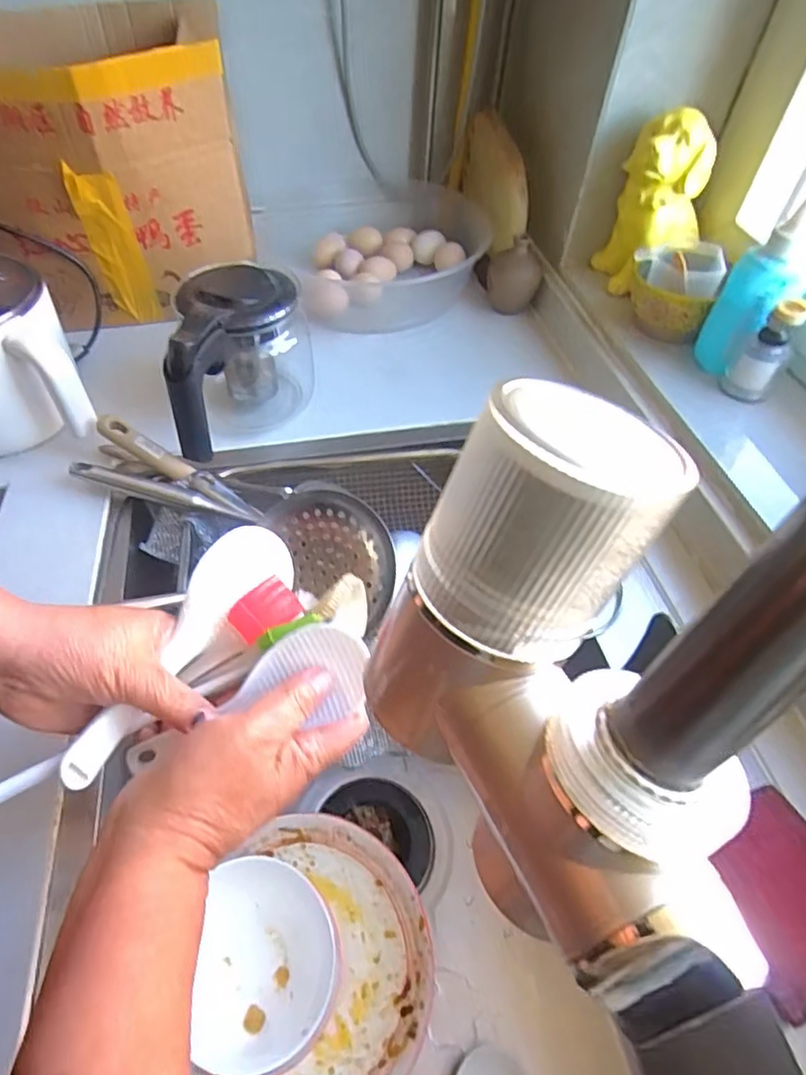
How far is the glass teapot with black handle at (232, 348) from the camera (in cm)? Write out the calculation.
Edge pixels: (211, 266), (210, 461)
Actual span ≈ 18.5 cm
Apparent span = √((211 - 210)² + (461 - 266)²) = 195 px
Focal length ≈ 600 px
Depth = focal length · actual span / apparent span = 600 · 18.5 / 195 = 56.9 cm
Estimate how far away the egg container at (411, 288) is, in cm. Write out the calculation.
Edge pixels: (292, 266), (475, 266)
Actual span ≈ 23.5 cm
Apparent span = 475 - 292 = 183 px
Depth = focal length · actual span / apparent span = 600 · 23.5 / 183 = 77.0 cm
